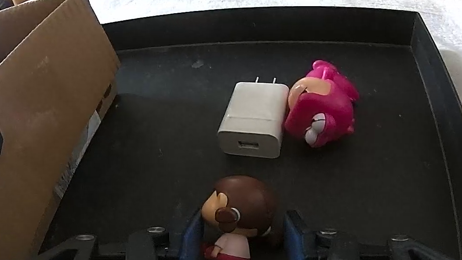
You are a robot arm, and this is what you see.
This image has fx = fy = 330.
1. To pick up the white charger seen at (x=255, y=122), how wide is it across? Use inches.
That'd be about 1.4 inches.
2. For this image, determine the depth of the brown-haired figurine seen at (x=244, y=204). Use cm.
It's 12.5 centimetres away.
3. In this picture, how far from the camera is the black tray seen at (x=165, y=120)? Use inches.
Close to 9.0 inches.
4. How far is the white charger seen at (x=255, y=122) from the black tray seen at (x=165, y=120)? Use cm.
Looks like 7.5 centimetres.
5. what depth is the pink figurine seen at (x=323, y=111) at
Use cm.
Estimated at 17.3 centimetres.
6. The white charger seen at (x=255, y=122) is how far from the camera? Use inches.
The camera is 7.3 inches from the white charger seen at (x=255, y=122).
